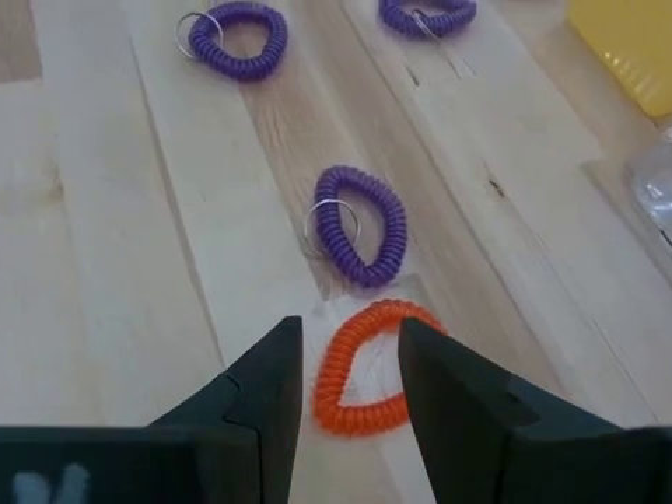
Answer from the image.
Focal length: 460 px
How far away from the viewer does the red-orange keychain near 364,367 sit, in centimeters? That's 16.9 centimeters.
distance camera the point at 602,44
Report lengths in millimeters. Close to 270 millimeters.
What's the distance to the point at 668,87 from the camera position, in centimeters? 24.3 centimeters from the camera.
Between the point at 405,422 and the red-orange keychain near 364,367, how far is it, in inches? Around 0.9 inches.
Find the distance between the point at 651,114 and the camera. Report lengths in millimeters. Around 258 millimeters.
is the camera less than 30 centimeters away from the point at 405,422 yes
